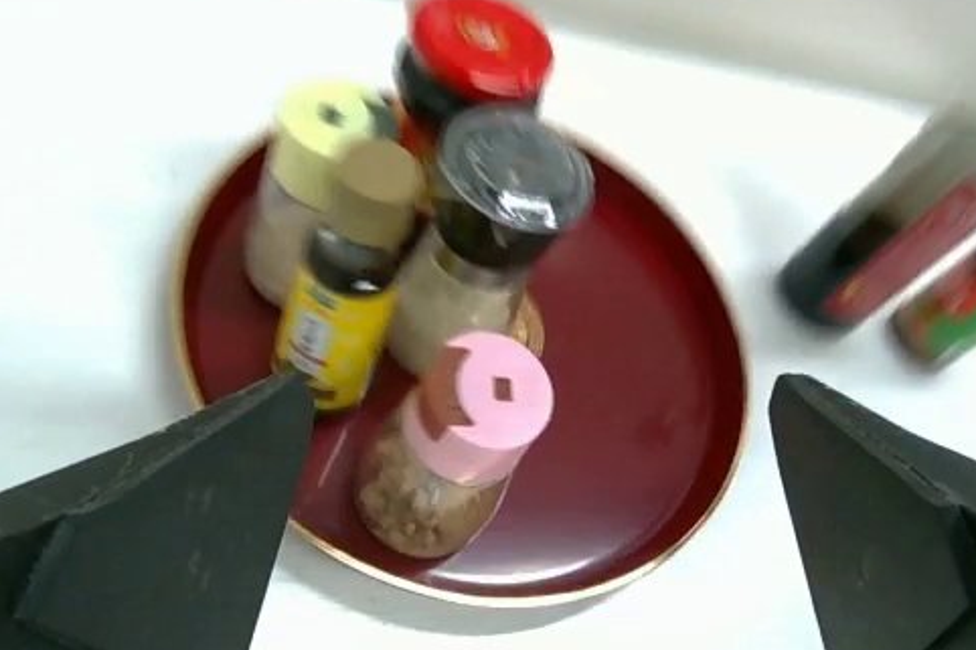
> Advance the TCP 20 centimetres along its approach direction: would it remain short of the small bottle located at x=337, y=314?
no
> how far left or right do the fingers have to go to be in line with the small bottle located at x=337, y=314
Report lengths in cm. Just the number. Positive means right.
-8
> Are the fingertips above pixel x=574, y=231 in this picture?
no
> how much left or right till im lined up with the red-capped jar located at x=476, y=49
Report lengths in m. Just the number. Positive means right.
-0.03
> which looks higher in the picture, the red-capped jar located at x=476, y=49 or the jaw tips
the red-capped jar located at x=476, y=49
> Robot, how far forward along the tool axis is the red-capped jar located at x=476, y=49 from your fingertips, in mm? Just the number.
215
